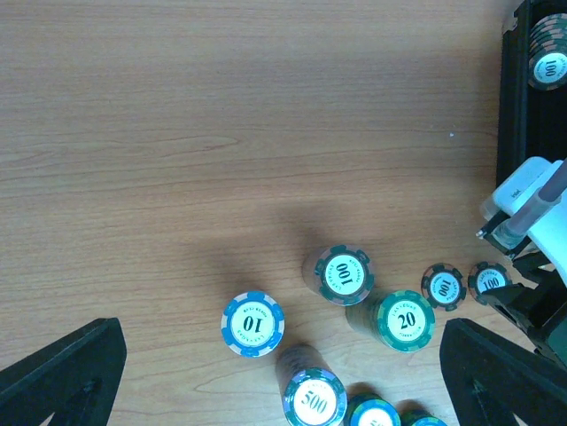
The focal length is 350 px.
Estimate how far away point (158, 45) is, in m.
0.316
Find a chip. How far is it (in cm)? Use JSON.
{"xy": [252, 323], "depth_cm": 21.7}
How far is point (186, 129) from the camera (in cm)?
30.5
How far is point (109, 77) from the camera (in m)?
0.308
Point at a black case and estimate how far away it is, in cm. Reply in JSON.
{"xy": [532, 123], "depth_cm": 32.0}
